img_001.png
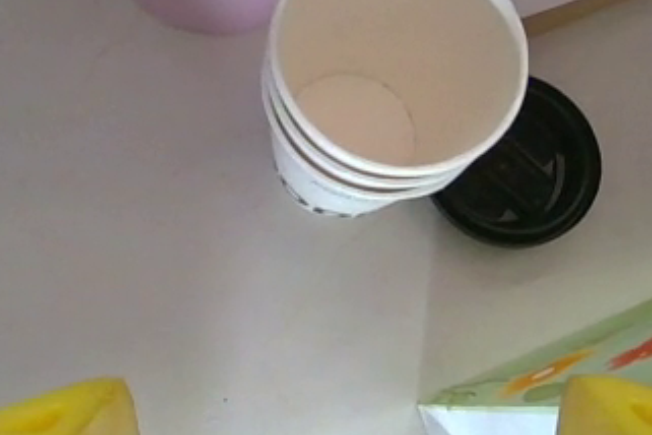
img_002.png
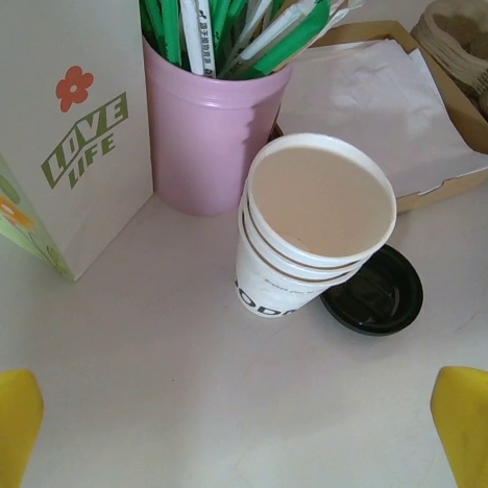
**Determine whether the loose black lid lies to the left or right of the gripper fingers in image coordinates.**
Right.

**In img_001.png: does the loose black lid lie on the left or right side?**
Right.

